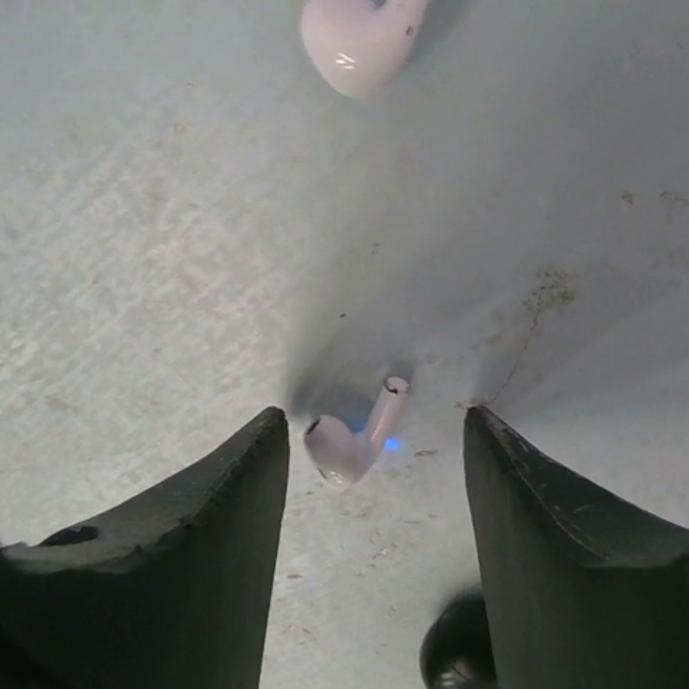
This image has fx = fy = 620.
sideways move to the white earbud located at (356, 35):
0.1 inches to the left
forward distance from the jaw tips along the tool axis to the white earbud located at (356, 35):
0.9 inches
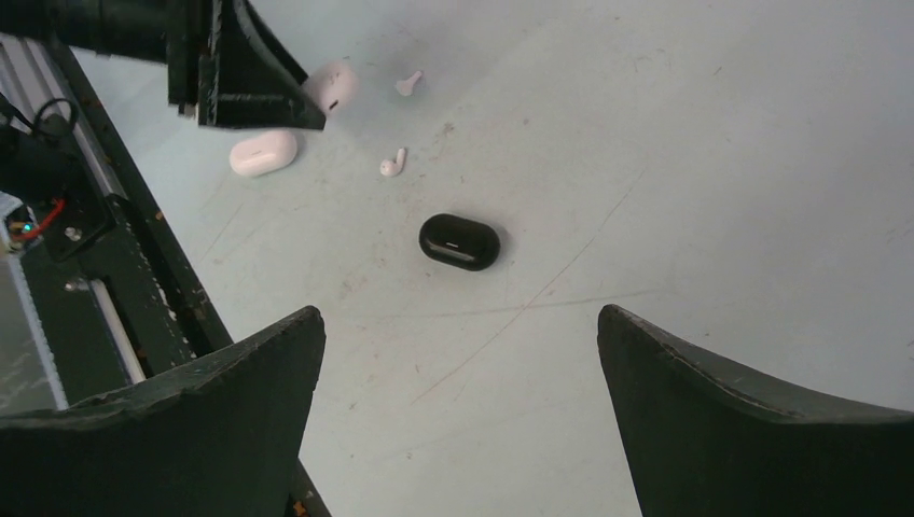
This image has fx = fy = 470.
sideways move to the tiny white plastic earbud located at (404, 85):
2.1 inches to the left
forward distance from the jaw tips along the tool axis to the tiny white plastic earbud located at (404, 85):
12.8 inches
